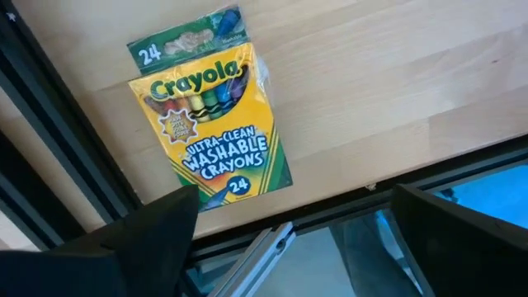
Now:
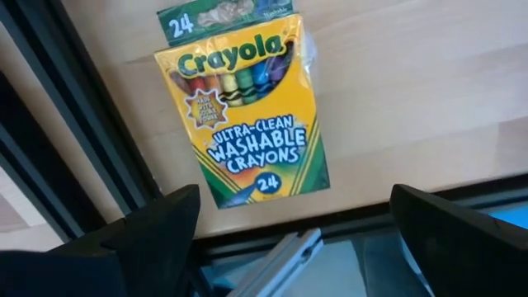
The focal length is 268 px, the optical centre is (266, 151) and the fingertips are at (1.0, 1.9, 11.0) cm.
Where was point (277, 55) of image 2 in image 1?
[235, 76]
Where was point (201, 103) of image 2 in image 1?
[174, 121]
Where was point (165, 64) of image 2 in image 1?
[138, 91]
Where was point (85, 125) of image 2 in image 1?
[67, 149]
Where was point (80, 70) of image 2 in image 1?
[59, 100]
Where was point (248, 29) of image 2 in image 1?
[209, 57]
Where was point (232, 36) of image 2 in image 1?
[195, 64]
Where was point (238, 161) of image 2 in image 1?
[210, 168]
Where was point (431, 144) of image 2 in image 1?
[376, 139]
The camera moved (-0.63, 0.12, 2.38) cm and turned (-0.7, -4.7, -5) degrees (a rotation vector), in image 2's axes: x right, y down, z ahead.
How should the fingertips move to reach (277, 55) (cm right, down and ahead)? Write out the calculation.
Match in image 1: (235, 76)
Lens distortion: small, but the parallax is too slight for a reliable depth
Estimated depth: about 12.5 cm
Right of the camera = (x - centre x) * depth / focal length = (277 - 266) * 12.5 / 268 = 0.5 cm
Down from the camera = (y - centre y) * depth / focal length = (55 - 151) * 12.5 / 268 = -4.5 cm
From the fingertips = (right, down, depth) - fingertips = (0.5, -4.5, 12.5) - (1.0, 1.9, 11.0) = (-0.5, -6.4, 1.5) cm
Between the fingers? no
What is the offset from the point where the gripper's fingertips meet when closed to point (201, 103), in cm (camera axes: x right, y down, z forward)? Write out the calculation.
Match in image 1: (174, 121)
Lens distortion: small
With the camera's turn undone = (174, 121) rotated by (0.7, 4.7, 5) degrees = (201, 112)
Shift in y = 112 - 103 = 9 px, too small to triangulate
Estimated depth: about 13.6 cm
Right of the camera = (x - centre x) * depth / focal length = (201 - 266) * 13.6 / 268 = -3.3 cm
Down from the camera = (y - centre y) * depth / focal length = (103 - 151) * 13.6 / 268 = -2.4 cm
From the fingertips = (right, down, depth) - fingertips = (-3.3, -2.4, 13.6) - (1.0, 1.9, 11.0) = (-4.3, -4.3, 2.6) cm
Between the fingers? no
